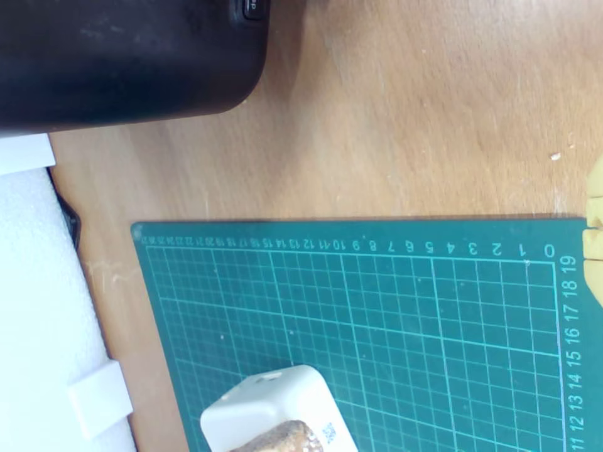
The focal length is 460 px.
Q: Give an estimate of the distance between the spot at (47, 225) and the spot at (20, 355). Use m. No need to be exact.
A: 0.15
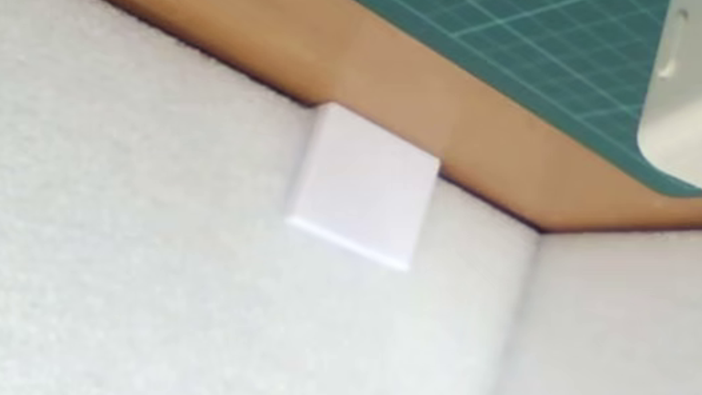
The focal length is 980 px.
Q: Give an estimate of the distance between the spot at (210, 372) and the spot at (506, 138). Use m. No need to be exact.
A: 0.18
